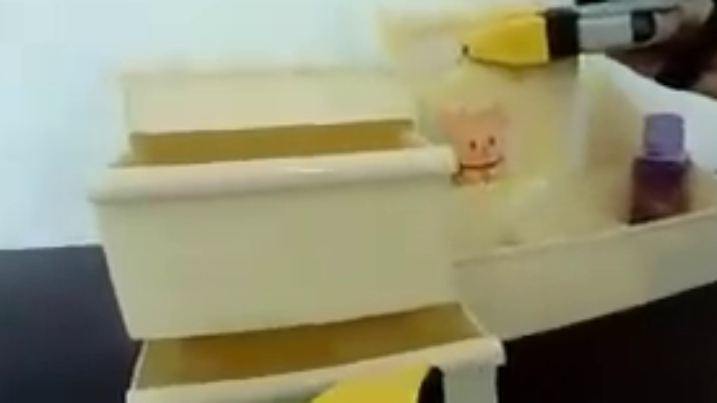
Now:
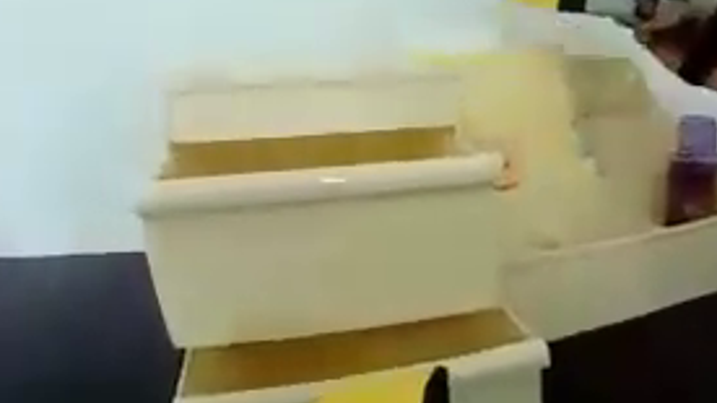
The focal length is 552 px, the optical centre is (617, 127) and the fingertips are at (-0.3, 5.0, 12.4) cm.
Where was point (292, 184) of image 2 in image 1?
[247, 175]
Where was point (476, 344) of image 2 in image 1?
[427, 340]
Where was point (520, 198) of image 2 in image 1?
[477, 193]
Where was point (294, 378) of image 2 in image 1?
[247, 372]
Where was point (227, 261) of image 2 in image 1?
[183, 252]
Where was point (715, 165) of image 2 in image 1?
[682, 163]
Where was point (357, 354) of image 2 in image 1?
[309, 349]
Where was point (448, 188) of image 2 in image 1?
[402, 181]
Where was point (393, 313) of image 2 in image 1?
[348, 307]
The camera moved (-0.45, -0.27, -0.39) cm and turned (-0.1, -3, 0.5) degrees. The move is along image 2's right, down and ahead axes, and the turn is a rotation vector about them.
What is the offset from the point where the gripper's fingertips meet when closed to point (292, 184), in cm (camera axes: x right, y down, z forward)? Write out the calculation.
Same point in image 1: (247, 175)
Lens distortion: too large to triangulate
Estimated depth ≈ 14.7 cm
Right of the camera ≈ -9.9 cm
Down from the camera ≈ 1.8 cm
From the fingertips = (right, down, depth) - fingertips = (-9.9, 1.8, 14.7) - (-0.3, 5.0, 12.4) = (-9.6, -3.2, 2.3) cm
Between the fingers? no
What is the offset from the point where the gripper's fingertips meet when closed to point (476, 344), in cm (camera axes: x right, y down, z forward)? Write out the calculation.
Same point in image 1: (427, 340)
Lens distortion: too large to triangulate
Estimated depth ≈ 17.8 cm
Right of the camera ≈ -4.9 cm
Down from the camera ≈ 7.6 cm
From the fingertips = (right, down, depth) - fingertips = (-4.9, 7.6, 17.8) - (-0.3, 5.0, 12.4) = (-4.6, 2.6, 5.4) cm
Between the fingers? no
